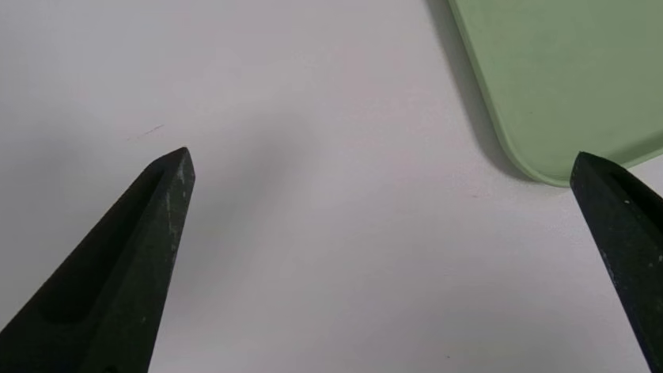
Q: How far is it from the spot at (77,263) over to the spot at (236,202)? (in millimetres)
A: 146 mm.
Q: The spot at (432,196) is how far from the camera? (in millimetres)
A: 239 mm.
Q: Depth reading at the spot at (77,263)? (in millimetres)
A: 85 mm.
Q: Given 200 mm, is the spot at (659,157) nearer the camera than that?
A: No.
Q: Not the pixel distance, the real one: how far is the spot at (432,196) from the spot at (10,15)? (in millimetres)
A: 203 mm.
